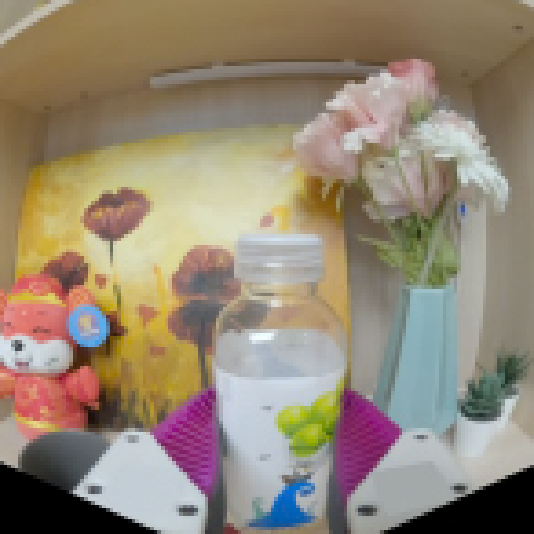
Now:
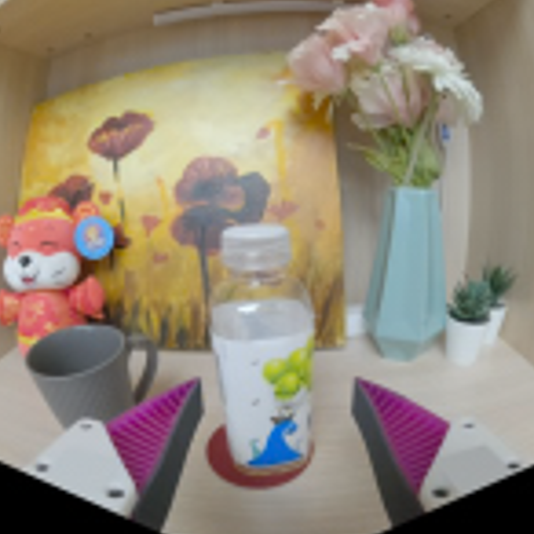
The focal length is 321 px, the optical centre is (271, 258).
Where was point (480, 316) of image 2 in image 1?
[492, 412]
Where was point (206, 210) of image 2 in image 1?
[205, 304]
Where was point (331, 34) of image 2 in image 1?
[342, 115]
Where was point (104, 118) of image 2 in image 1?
[100, 193]
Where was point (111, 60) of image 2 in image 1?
[109, 124]
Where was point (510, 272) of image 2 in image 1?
[525, 358]
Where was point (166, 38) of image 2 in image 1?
[166, 103]
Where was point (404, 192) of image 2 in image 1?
[419, 291]
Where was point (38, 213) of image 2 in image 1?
[30, 296]
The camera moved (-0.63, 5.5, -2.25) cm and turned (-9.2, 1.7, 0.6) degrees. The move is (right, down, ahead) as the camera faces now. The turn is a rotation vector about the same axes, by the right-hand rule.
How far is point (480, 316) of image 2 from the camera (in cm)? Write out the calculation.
In image 1: (492, 412)
Lens distortion: too large to triangulate
Estimated depth ≈ 31.4 cm
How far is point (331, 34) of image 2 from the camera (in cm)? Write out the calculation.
In image 1: (342, 115)
Lens distortion: too large to triangulate
Estimated depth ≈ 25.2 cm
